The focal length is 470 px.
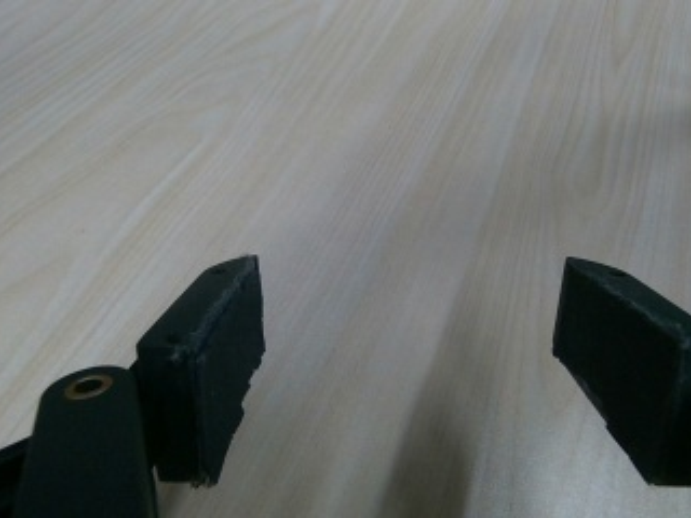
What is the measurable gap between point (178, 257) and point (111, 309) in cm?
2.7

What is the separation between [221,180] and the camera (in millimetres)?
191

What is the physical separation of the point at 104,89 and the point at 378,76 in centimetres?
13.1

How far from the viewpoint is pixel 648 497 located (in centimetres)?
12.1

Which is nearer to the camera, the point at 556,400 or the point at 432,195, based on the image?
the point at 556,400

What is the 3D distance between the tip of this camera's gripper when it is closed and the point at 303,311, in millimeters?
53

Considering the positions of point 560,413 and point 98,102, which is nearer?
point 560,413

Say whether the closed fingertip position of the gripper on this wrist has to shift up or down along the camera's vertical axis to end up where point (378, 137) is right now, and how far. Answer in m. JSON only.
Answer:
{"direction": "up", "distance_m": 0.061}

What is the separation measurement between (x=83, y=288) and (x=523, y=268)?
0.15 metres

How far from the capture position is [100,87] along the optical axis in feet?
0.74

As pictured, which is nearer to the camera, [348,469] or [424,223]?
[348,469]

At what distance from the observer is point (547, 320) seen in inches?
6.01

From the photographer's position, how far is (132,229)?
177mm

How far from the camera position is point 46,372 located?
0.14m

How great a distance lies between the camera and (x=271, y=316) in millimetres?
156

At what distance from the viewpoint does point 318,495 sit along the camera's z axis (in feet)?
0.41

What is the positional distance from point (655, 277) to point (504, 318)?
0.06 meters

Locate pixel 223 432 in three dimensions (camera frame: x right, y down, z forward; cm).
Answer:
(-2.0, 2.9, 7.9)

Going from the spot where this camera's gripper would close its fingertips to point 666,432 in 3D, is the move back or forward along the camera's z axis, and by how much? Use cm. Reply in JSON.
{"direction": "back", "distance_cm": 4.4}

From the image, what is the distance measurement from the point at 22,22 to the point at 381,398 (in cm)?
27.8

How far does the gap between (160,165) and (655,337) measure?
18.4 cm

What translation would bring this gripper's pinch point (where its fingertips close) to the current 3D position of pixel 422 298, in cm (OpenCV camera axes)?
(1.1, 0.6, 4.6)

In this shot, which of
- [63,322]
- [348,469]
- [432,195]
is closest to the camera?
[348,469]

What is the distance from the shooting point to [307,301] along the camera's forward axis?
0.16 meters

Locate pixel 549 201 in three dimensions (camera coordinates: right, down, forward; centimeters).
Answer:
(8.2, -2.3, 18.3)

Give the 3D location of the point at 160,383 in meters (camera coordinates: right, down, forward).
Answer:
(-0.027, 0.018, 0.070)

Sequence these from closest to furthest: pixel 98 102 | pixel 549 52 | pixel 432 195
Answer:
1. pixel 432 195
2. pixel 98 102
3. pixel 549 52
